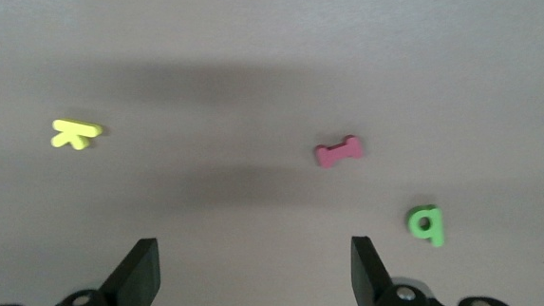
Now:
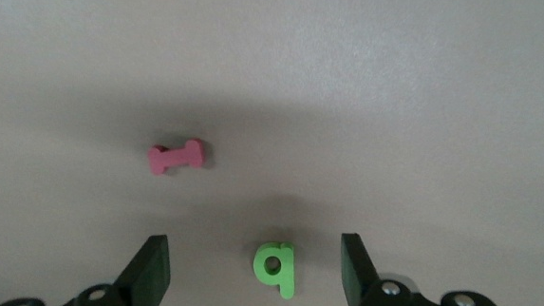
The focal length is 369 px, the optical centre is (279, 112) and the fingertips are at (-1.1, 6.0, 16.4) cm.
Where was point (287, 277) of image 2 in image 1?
[437, 231]
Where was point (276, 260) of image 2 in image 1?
[426, 219]
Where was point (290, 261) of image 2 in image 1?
[439, 219]
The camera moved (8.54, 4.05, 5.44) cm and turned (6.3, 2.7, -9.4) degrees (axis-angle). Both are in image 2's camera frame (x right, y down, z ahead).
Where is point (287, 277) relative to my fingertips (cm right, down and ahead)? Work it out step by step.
Same point in image 1: (437, 231)
Lens distortion: small
Corrected for the turn = (437, 231) rotated by (-6.3, -2.7, 9.4) degrees = (398, 299)
Parallax in x = 398 - 287 = 111 px
Pixels from centre = 398 - 279 = 119 px
Depth = (focal length * move right - pixels from centre * move ahead) / parallax = (369 * 8.54 - 119 * 5.44) / 111 = (3151.26 - 647.36) / 111 = 2503.9 / 111 = 22.6 cm
Right of the camera = (x - centre x) * depth / focal length = (287 - 279) * 22.6 / 369 = 0.5 cm
Down from the camera = (y - centre y) * depth / focal length = (277 - 112) * 22.6 / 369 = 10.1 cm
From the fingertips = (right, down, depth) - fingertips = (0.5, 10.1, 22.6) - (-1.1, 6.0, 16.4) = (1.6, 4.1, 6.2) cm
If I closed now, would that point be between the fingertips? no
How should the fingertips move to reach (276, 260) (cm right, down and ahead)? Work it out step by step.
Same point in image 1: (426, 219)
Lens distortion: small
Corrected for the turn = (426, 219) rotated by (-6.3, -2.7, 9.4) degrees = (389, 284)
Parallax in x = 389 - 276 = 113 px
Pixels from centre = 389 - 279 = 110 px
Depth = (focal length * move right - pixels from centre * move ahead) / parallax = (369 * 8.54 - 110 * 5.44) / 113 = (3151.26 - 598.4) / 113 = 2552.86 / 113 = 22.6 cm
Right of the camera = (x - centre x) * depth / focal length = (276 - 279) * 22.6 / 369 = -0.2 cm
Down from the camera = (y - centre y) * depth / focal length = (260 - 112) * 22.6 / 369 = 9.1 cm
From the fingertips = (right, down, depth) - fingertips = (-0.2, 9.1, 22.6) - (-1.1, 6.0, 16.4) = (0.9, 3.1, 6.2) cm
If I closed now, would that point be between the fingertips? no
